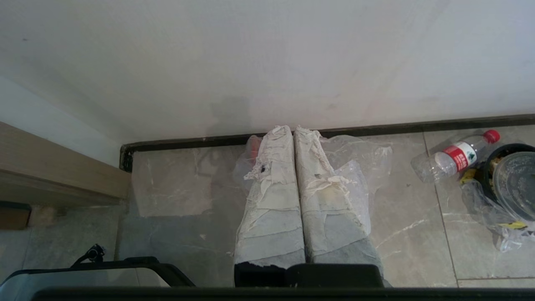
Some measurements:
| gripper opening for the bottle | 0.062 meters |
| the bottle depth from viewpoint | 0.662 meters |
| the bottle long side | 0.218 meters |
